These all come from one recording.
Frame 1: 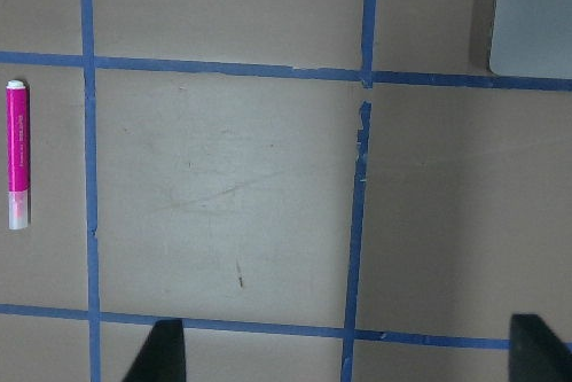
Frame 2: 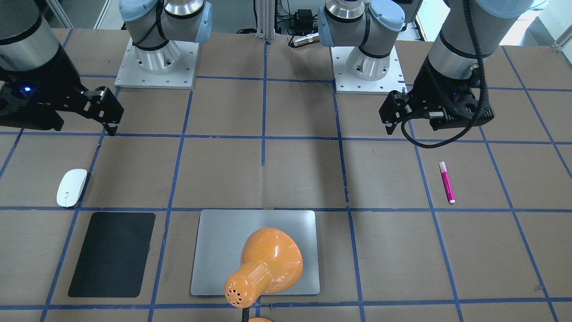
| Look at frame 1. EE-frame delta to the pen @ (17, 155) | 26.8 cm left, then 0.6 cm up, then 31.3 cm forward |
